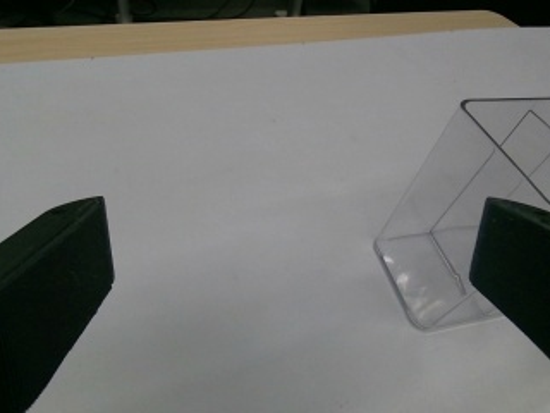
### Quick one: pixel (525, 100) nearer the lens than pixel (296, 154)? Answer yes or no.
Yes.

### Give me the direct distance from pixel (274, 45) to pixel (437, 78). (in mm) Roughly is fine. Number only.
165

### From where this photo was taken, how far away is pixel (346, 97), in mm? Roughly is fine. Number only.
326

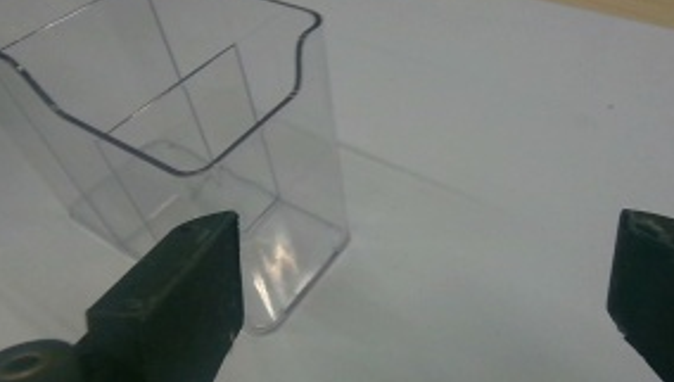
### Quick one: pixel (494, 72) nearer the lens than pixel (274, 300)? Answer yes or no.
No.

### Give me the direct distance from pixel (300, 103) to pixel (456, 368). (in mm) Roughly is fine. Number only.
106

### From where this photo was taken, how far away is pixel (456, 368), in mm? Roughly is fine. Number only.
177

